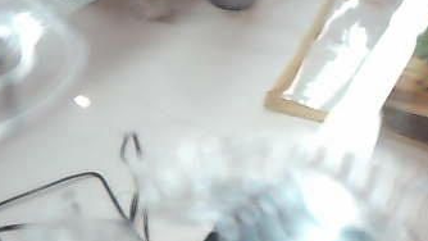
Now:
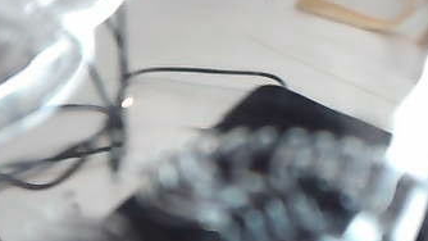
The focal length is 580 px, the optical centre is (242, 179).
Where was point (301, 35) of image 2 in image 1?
[271, 134]
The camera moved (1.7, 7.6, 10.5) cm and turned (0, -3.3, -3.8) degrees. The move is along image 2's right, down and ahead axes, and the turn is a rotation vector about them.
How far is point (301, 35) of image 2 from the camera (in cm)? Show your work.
Match in image 1: (271, 134)
Lens distortion: small
Without the rotation = (271, 134) rotated by (0, 3.3, 3.8) degrees = (308, 137)
Parallax in y = 137 − 35 = 102 px
Pixels from centre = 137 − 179 = -42 px
Depth = (focal length × move down − pixels from centre × move ahead) ÷ parallax = (580 × 7.6 − (-42) × 10.5) ÷ 102 = (4408 − (-441)) ÷ 102 = 4849 ÷ 102 = 47.5 cm
